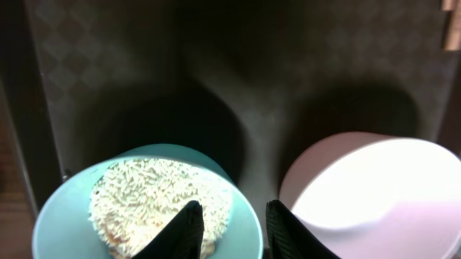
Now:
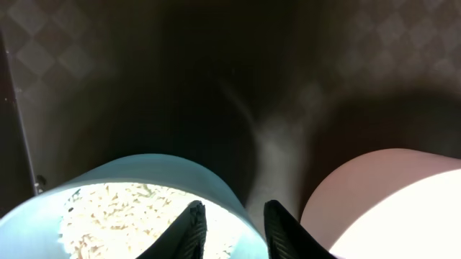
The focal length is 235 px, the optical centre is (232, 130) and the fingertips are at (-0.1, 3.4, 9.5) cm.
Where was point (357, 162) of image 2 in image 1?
[319, 144]
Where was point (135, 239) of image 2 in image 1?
[148, 214]
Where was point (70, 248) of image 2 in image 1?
[98, 225]
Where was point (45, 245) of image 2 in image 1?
[79, 224]
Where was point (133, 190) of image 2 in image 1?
[145, 174]
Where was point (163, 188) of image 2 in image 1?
[167, 172]
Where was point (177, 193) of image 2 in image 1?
[179, 176]
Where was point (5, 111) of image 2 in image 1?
[41, 120]
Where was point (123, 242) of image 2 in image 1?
[139, 217]
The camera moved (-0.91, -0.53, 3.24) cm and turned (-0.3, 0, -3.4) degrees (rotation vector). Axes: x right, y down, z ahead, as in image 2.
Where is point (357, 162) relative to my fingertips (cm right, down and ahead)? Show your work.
In image 1: (319, 144)
Lens distortion: small
Corrected for the turn = (319, 144) rotated by (0.3, 0, 3.4) degrees = (318, 148)
Parallax in x = 318 - 357 = -39 px
Pixels from centre = 318 - 232 = 86 px
Depth = (focal length * move right - pixels from centre * move ahead) / parallax = (235 * (-0.91) - 86 * 3.24) / (-39) = (-213.85 - 278.64) / (-39) = -492.49 / (-39) = 12.6 cm
Right of the camera = (x - centre x) * depth / focal length = (357 - 232) * 12.6 / 235 = 6.7 cm
Down from the camera = (y - centre y) * depth / focal length = (162 - 130) * 12.6 / 235 = 1.7 cm
Offset = (right, down, depth) - fingertips = (6.7, 1.7, 12.6) - (-0.1, 3.4, 9.5) = (6.8, -1.7, 3.1) cm
Between the fingers? no
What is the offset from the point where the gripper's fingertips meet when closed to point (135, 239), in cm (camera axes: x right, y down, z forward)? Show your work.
In image 1: (148, 214)
Lens distortion: small
Corrected for the turn = (148, 214) rotated by (0.3, 0, 3.4) degrees = (143, 207)
Parallax in y = 207 - 239 = -32 px
Pixels from centre = 207 - 130 = 77 px
Depth = (focal length * move down - pixels from centre * move ahead) / parallax = (235 * (-0.53) - 77 * 3.24) / (-32) = (-124.55 - 249.48) / (-32) = -374.03 / (-32) = 11.7 cm
Right of the camera = (x - centre x) * depth / focal length = (135 - 232) * 11.7 / 235 = -4.8 cm
Down from the camera = (y - centre y) * depth / focal length = (239 - 130) * 11.7 / 235 = 5.4 cm
Offset = (right, down, depth) - fingertips = (-4.8, 5.4, 11.7) - (-0.1, 3.4, 9.5) = (-4.7, 2.0, 2.2) cm
Between the fingers? no
